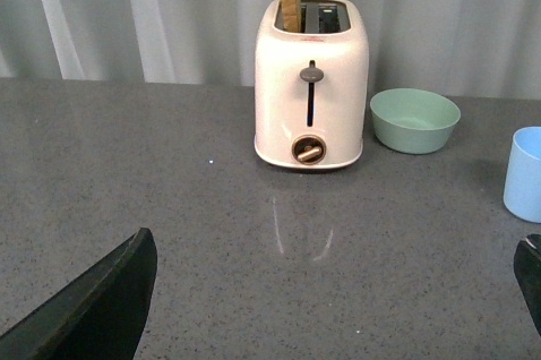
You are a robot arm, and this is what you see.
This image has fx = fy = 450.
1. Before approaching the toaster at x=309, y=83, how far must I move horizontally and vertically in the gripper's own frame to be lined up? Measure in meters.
right 0.010; down 0.105
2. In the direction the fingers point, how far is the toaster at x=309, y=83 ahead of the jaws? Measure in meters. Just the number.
0.370
